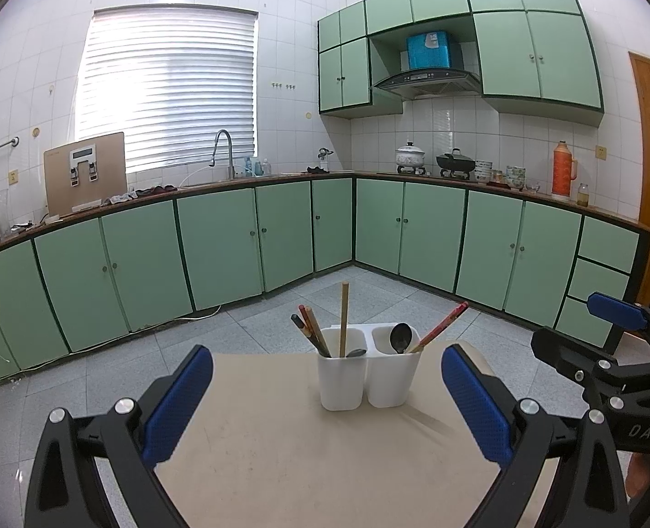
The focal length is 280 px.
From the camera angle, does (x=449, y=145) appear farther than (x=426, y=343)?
Yes

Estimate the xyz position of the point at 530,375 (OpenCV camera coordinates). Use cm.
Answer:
(97.6, 52.4, 99.1)

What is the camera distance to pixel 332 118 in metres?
2.496

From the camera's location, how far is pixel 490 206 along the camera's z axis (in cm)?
137.0

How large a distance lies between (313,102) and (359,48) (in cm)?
69.5

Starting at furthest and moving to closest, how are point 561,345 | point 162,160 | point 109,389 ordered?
point 162,160 → point 109,389 → point 561,345

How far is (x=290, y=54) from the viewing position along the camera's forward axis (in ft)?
6.535

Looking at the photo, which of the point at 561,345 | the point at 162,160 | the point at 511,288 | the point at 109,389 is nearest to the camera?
the point at 561,345

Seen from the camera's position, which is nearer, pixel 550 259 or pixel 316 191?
pixel 550 259

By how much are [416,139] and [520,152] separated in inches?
36.51

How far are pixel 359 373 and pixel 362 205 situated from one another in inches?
74.70

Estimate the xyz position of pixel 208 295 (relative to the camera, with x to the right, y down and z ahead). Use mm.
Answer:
(-695, 182, 1571)

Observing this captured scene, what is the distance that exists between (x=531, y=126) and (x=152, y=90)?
8.690 ft

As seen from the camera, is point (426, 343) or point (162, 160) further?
point (162, 160)

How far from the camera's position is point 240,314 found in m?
1.641

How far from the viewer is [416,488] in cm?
25.2

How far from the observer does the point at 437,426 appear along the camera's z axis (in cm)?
34.7

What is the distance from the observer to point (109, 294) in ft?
3.813

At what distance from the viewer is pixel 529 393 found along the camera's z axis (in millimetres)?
894

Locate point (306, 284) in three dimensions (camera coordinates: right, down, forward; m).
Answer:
(-0.137, 0.148, 2.030)

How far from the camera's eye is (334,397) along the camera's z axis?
1.245 ft

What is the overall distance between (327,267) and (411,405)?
71.17 inches

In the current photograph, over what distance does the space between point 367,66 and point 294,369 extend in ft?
7.318
